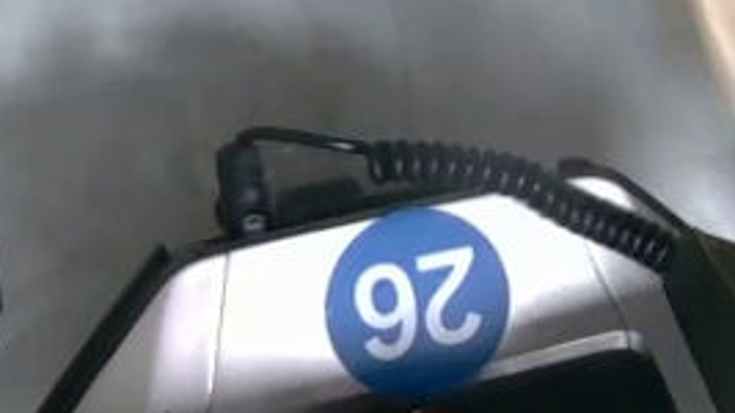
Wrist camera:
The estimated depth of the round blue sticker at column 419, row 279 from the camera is 455 mm.
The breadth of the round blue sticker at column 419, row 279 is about 97 mm.
